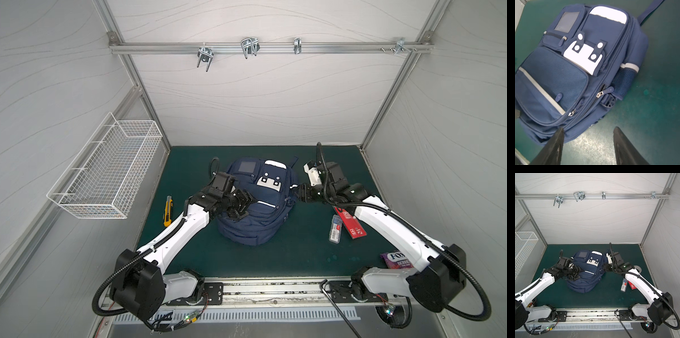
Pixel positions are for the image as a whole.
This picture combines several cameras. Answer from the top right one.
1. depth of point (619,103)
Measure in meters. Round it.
0.28 meters
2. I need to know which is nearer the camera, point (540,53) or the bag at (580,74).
the bag at (580,74)
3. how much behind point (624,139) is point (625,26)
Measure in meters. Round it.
0.17 meters
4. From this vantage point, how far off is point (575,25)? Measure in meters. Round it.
0.29 meters
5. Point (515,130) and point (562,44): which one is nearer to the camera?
point (562,44)
